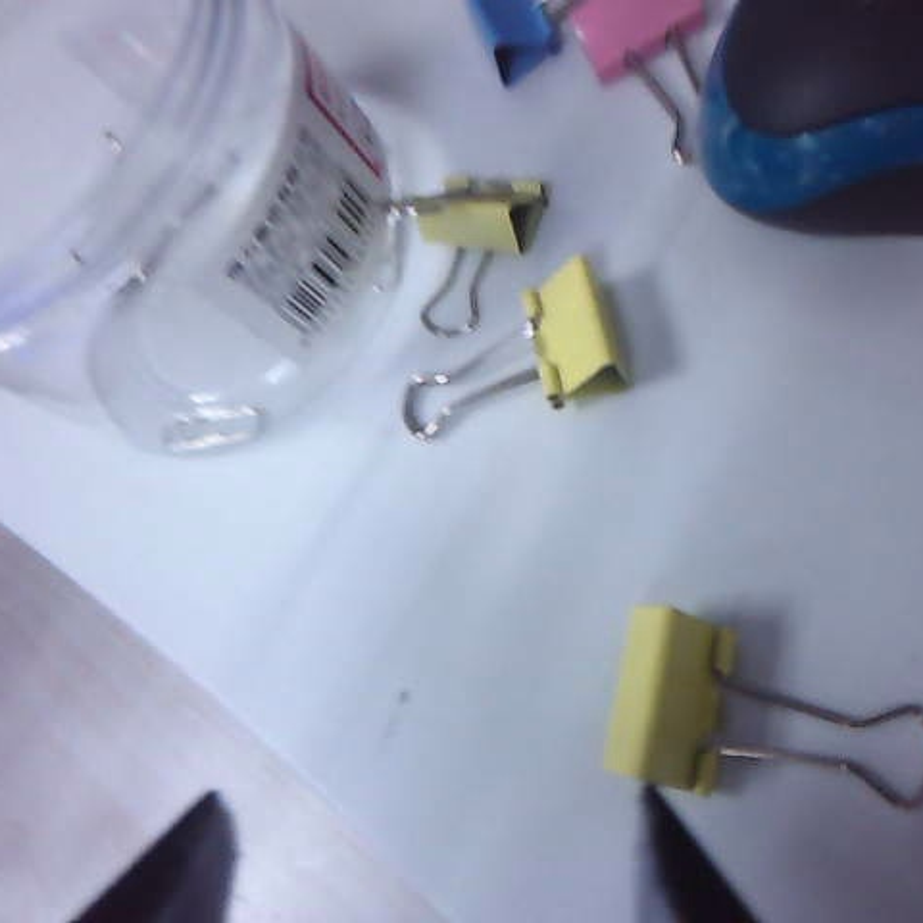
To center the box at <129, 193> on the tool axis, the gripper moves 6 centimeters to the left and 4 centimeters up.
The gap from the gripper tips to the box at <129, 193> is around 11 centimeters.
